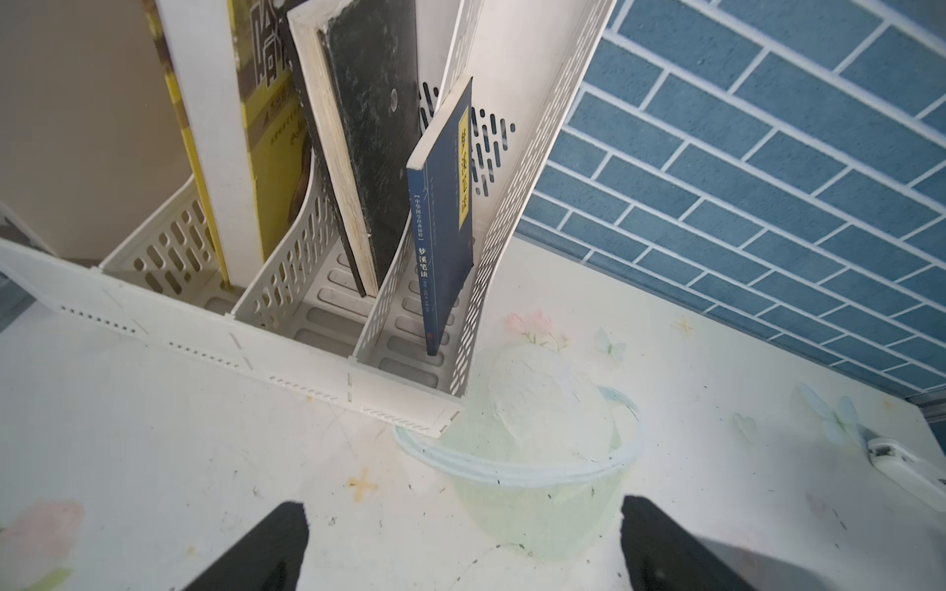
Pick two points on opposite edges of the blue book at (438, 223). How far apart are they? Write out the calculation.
Actual span ≈ 18.6 cm
Endpoints: (438, 110), (440, 342)
Span in the image = √((440 - 438)² + (342 - 110)²) = 232 px
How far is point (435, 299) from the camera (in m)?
0.28
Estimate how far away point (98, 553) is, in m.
0.21
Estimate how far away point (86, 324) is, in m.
0.27
